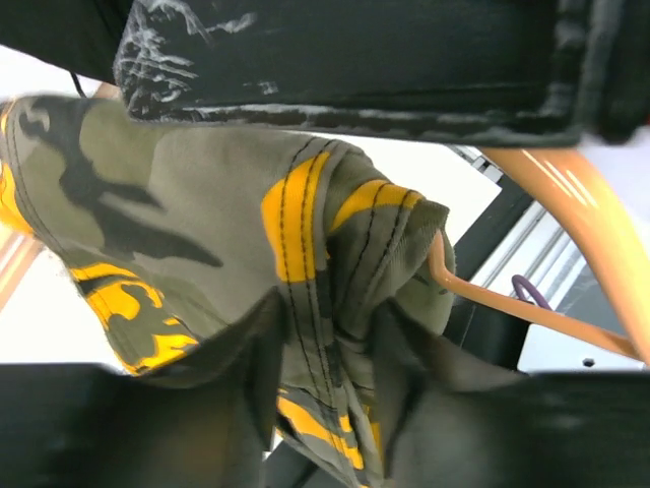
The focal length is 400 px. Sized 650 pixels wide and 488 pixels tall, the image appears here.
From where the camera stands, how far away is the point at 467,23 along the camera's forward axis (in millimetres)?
41

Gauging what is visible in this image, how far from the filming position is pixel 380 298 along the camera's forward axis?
124 mm

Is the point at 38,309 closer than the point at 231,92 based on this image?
No

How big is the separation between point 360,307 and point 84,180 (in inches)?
5.13

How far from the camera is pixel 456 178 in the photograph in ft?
1.645

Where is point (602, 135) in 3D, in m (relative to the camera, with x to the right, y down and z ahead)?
(0.024, -0.010, 0.035)

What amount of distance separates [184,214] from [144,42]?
0.079 meters

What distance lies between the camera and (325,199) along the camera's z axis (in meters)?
0.110

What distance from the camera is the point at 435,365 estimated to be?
0.251 feet

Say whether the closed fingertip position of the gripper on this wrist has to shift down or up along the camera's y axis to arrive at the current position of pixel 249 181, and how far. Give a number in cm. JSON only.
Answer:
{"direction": "up", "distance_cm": 3.8}

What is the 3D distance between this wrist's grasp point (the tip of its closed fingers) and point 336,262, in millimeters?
33

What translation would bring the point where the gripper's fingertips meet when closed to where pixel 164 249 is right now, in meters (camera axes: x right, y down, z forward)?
(-0.064, -0.017, 0.008)

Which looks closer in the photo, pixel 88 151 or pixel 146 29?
pixel 146 29

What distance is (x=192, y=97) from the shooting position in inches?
2.74

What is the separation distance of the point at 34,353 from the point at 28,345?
1.0 cm

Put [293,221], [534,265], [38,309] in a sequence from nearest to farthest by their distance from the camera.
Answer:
[293,221] → [38,309] → [534,265]

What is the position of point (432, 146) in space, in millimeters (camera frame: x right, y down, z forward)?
(133, -129, 520)

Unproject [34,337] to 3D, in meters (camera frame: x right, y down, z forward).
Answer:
(-0.291, 0.089, 0.386)

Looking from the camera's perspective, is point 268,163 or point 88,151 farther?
point 88,151

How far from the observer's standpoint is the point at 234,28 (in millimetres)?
62

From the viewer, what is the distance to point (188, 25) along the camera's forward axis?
2.58 inches

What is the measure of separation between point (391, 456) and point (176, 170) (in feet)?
0.371

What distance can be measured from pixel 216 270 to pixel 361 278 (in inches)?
2.28

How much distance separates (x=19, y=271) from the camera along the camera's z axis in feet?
1.331

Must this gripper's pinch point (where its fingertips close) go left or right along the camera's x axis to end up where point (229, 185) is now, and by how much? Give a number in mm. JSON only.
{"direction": "left", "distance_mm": 31}

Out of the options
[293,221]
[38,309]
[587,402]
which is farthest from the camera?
[38,309]

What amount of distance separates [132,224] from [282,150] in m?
0.082
